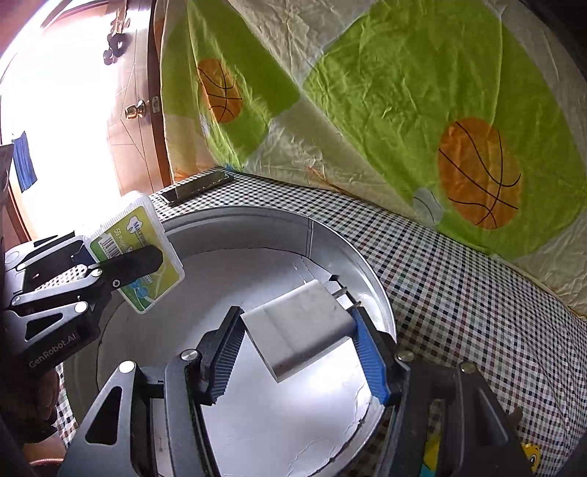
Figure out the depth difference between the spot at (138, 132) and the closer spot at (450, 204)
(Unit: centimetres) 27.7 cm
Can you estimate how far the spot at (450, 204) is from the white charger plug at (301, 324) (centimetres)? 31.9 cm
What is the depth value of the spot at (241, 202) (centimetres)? 38.8 cm
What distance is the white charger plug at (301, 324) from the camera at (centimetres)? 10.1 cm
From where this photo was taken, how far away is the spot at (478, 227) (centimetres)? 27.0 cm
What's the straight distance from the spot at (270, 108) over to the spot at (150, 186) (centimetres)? 60.6 cm
